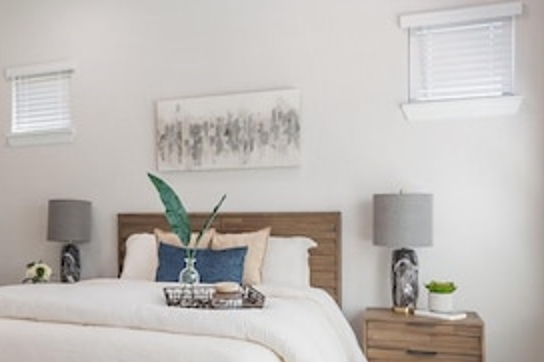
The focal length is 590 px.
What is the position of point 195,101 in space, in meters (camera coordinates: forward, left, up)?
(4.30, 0.58, 0.57)

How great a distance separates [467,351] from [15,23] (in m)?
4.07

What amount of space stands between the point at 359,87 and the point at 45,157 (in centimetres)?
243

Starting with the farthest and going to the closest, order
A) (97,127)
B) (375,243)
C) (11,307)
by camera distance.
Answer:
(97,127) → (375,243) → (11,307)

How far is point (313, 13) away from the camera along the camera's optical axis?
13.8 ft

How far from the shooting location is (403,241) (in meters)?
3.62

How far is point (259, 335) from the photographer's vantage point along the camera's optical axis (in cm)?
211

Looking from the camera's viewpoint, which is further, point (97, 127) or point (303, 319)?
point (97, 127)

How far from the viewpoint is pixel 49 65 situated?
4.59 metres

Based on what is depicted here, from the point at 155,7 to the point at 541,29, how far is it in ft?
8.12

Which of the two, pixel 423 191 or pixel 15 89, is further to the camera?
pixel 15 89

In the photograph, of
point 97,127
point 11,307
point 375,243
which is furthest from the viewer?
point 97,127

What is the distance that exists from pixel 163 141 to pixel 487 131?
2.08m

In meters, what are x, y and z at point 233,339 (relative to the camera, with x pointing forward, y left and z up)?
(2.12, 0.15, -0.57)

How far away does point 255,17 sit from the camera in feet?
14.1

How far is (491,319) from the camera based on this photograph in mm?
3859

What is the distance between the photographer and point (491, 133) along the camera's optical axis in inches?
154

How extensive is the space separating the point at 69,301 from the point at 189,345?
0.65 metres

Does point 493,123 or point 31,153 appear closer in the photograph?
point 493,123

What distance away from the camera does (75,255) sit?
426cm

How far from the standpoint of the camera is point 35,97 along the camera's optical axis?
469cm

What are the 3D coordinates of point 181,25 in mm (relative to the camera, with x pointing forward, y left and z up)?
(4419, 693, 1132)

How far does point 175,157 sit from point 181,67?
66 centimetres
